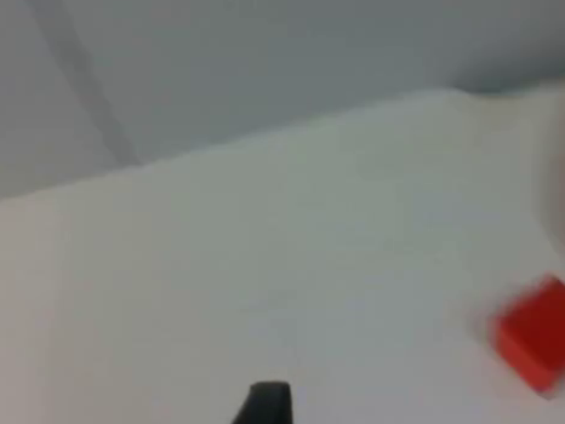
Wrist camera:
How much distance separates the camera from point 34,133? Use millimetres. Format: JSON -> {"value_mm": 591}
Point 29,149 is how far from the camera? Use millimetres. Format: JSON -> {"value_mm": 604}
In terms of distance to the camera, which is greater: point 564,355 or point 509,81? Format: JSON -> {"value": "point 509,81"}
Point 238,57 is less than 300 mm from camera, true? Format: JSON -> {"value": false}
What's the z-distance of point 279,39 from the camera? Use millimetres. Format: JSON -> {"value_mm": 560}
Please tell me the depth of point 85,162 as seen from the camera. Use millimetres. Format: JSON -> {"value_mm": 632}
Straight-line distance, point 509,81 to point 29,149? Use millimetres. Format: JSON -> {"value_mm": 404}
